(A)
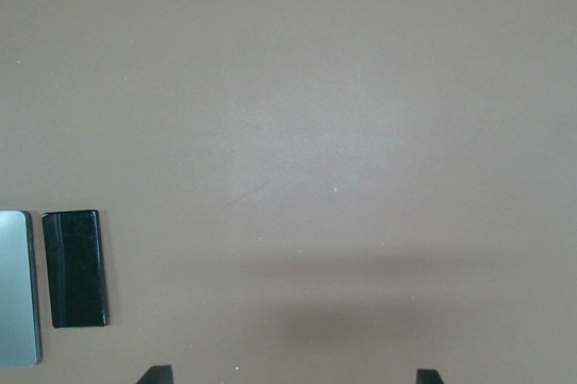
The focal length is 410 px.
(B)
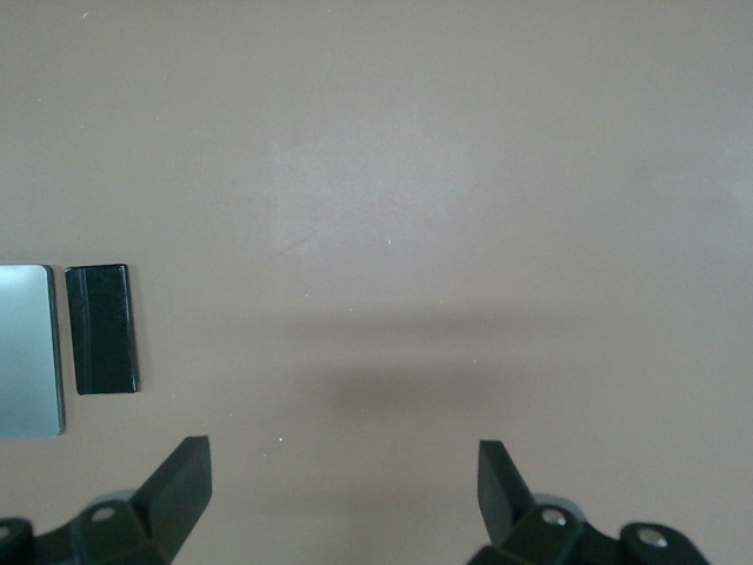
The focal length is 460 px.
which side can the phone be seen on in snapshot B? left
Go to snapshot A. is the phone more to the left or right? left
